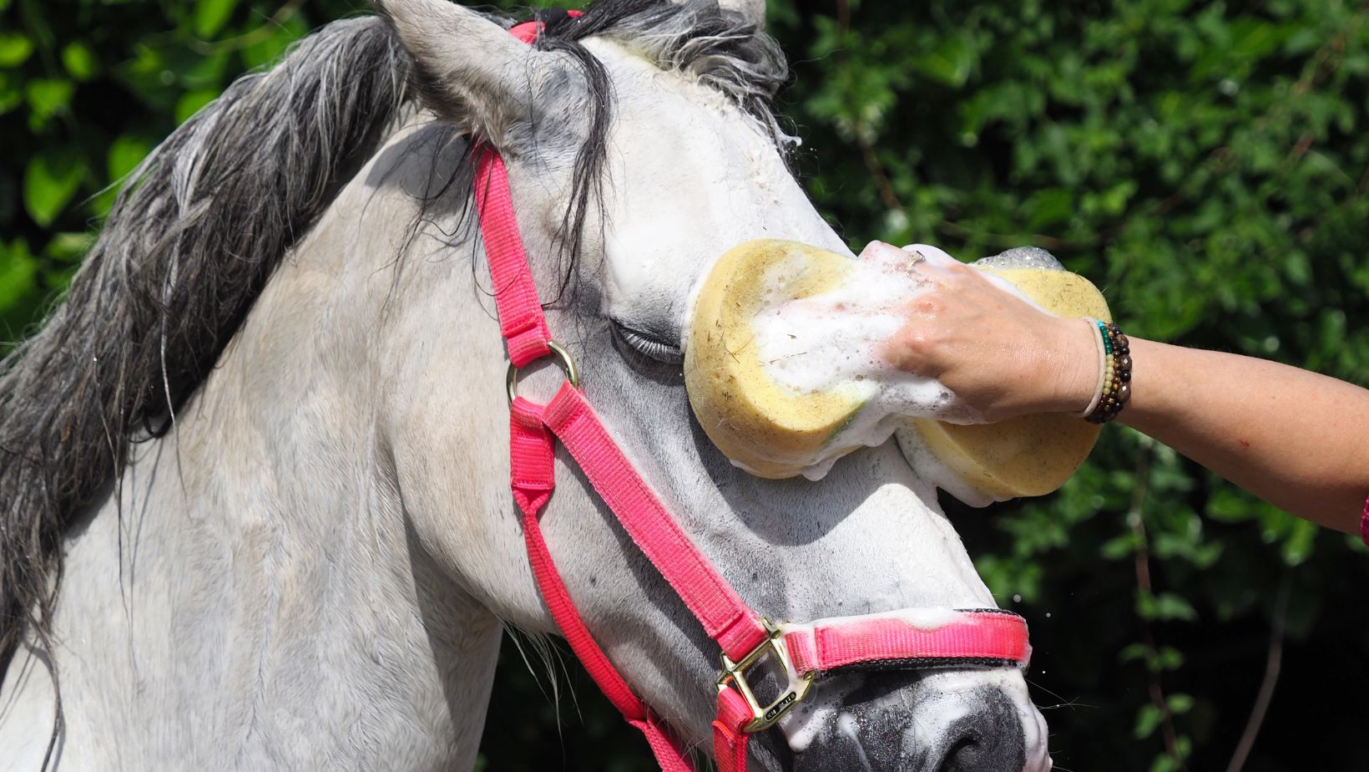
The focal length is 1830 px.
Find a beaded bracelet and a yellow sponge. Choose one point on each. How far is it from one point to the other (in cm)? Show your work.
Beaded bracelet: pixel (1109, 374), depth ≈ 96.7 cm
Yellow sponge: pixel (825, 413), depth ≈ 94.2 cm
Difference in the image plane ≈ 15.4 cm
Depth difference = 96.7 - 94.2 = 2.5 cm
Total distance = √(difference in the image plane² + depth difference²) = √(15.4² + 2.5²) = 15.6 cm
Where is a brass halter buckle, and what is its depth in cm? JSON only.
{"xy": [745, 688], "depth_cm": 97.4}
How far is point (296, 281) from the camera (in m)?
1.11
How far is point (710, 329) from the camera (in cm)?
94.7
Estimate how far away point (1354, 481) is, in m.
1.04
